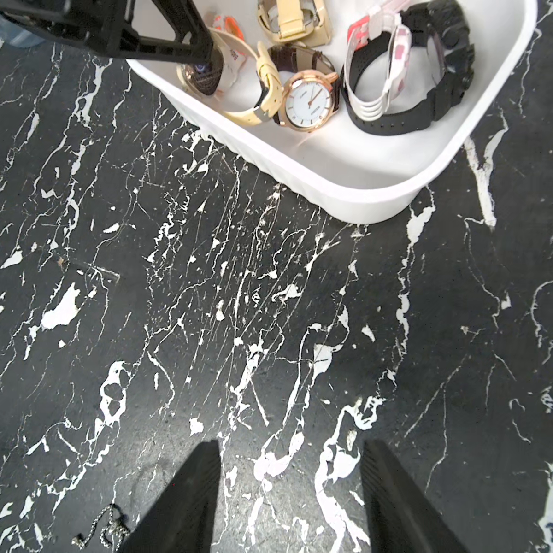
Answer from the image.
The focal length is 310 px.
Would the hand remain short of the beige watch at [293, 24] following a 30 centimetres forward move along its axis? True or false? false
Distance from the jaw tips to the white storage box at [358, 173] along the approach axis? 17.6 centimetres
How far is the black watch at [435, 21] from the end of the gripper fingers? 24.1 centimetres
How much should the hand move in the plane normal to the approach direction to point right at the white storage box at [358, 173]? right: 4.6 centimetres; up: 5.0 centimetres
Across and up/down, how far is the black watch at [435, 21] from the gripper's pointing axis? right: 8.7 centimetres; up: 13.6 centimetres
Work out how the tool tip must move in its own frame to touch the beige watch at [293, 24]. left: 0.2 centimetres; up: 14.1 centimetres; forward: 21.2 centimetres
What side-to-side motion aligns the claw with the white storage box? right: 4.6 centimetres
